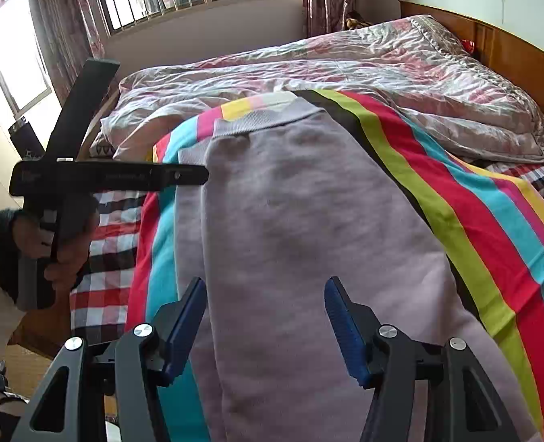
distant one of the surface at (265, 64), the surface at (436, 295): The surface at (265, 64)
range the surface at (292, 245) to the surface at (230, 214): 6.2 cm
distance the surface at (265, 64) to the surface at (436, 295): 117.8 cm
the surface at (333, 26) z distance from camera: 142.1 cm
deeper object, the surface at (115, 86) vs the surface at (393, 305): The surface at (115, 86)
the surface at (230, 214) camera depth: 22.0 cm
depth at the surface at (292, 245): 20.4 cm
